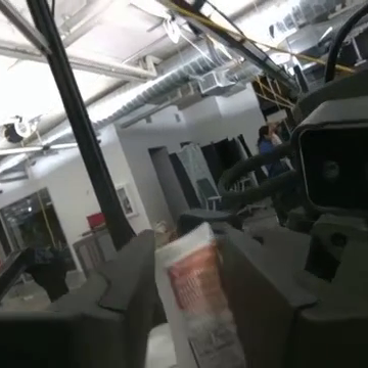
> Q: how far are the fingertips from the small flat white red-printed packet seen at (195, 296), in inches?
About 0.7 in.
